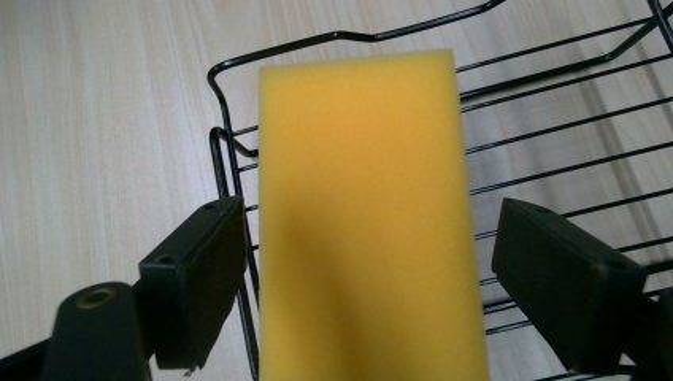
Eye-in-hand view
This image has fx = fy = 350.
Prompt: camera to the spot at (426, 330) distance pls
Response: around 100 mm

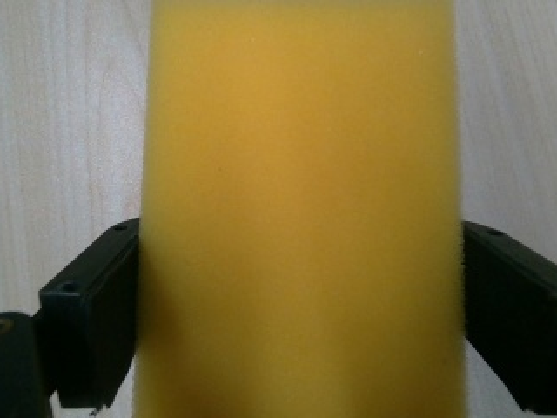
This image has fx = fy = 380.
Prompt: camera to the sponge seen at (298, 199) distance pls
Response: around 69 mm

